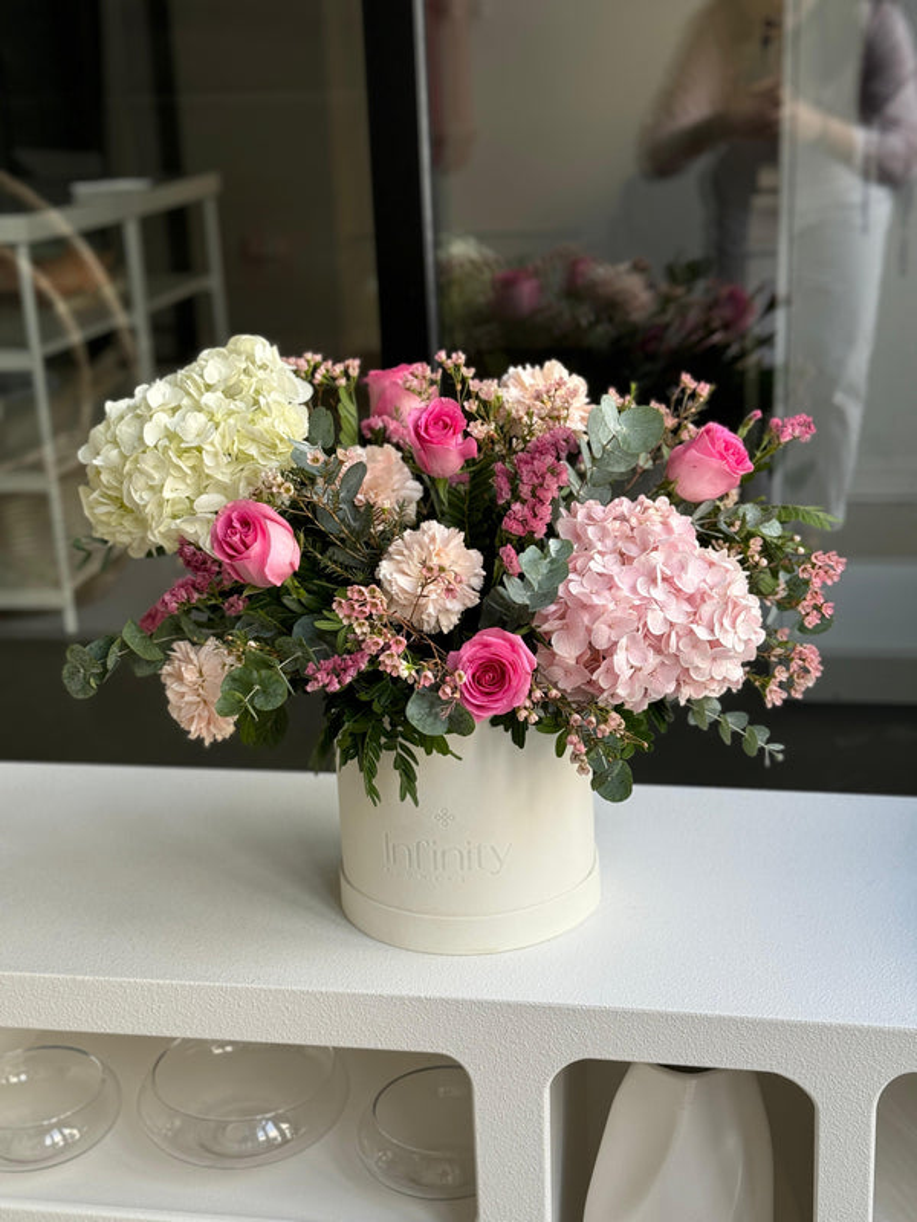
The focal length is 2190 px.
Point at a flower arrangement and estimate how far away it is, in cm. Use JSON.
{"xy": [450, 556], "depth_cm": 140.7}
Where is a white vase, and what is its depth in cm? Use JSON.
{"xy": [469, 848], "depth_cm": 150.9}
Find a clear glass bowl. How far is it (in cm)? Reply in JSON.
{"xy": [240, 1100], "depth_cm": 166.4}
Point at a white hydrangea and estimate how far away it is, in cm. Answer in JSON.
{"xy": [191, 445], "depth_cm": 143.5}
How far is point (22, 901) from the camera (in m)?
1.669
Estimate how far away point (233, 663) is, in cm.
145.6
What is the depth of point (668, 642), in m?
1.393
